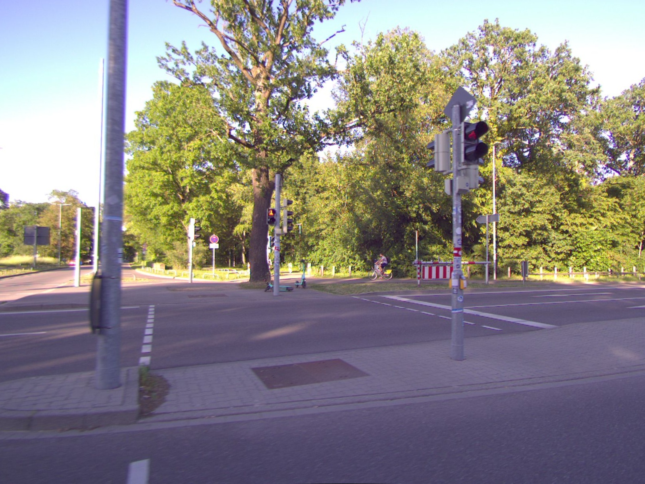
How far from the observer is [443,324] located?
8.24 meters

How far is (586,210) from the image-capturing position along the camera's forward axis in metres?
35.5

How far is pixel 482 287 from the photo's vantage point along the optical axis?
56.0 ft

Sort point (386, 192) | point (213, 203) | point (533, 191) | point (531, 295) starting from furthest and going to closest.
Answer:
1. point (213, 203)
2. point (533, 191)
3. point (386, 192)
4. point (531, 295)

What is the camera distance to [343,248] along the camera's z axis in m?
34.3

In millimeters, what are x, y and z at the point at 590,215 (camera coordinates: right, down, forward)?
(24773, -2367, 35210)

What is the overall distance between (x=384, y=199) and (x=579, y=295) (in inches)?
629

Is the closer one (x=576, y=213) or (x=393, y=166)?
(x=393, y=166)

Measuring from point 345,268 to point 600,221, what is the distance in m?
23.3

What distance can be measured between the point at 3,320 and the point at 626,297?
1831cm

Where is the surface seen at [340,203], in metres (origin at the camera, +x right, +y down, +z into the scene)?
(1.86, -3.61, 39.32)

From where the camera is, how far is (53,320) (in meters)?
8.42

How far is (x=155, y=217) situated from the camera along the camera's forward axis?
43.6 metres

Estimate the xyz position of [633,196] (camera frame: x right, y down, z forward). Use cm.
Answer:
(3045, -430, 3702)

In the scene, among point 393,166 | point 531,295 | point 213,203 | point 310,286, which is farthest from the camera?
point 213,203

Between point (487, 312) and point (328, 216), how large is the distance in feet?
98.8

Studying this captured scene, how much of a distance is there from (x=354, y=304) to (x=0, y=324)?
7.77 meters

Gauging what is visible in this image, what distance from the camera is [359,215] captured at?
3036cm

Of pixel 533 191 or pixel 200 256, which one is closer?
pixel 533 191

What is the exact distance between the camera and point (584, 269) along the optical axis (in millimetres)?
28554

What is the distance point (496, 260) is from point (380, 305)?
23947 millimetres

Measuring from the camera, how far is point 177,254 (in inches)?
1659

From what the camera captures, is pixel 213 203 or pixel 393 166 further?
pixel 213 203
